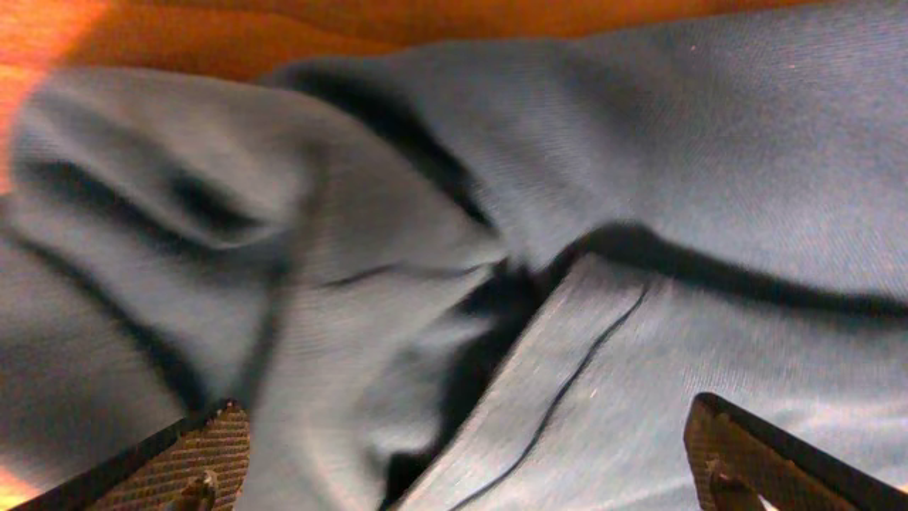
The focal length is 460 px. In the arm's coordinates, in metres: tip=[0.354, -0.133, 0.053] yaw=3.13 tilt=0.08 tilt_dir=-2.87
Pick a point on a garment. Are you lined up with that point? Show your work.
Garment: pixel (456, 247)
Where the gripper would land: (441, 282)
Gap right in the image ≈ 0.005 m
Gap up in the image ≈ 0.012 m
Image right, in the arm's axes = (cos(yaw), sin(yaw)) = (cos(3.13), sin(3.13)) = (-1.000, 0.012)
Image up, in the arm's axes = (-sin(yaw), cos(yaw)) = (-0.012, -1.000)
Move = gap right * image right + gap up * image up = 0.005 * (-1.000, 0.012) + 0.012 * (-0.012, -1.000) = (-0.005, -0.012) m
Target = tip + move = (0.354, -0.133) + (-0.005, -0.012) = (0.349, -0.145) m
Length of the move = sqrt((-0.005)^2 + (-0.012)^2) = 0.013 m
Lined up (within 0.02 m)? 0.013 < 0.02, so yes
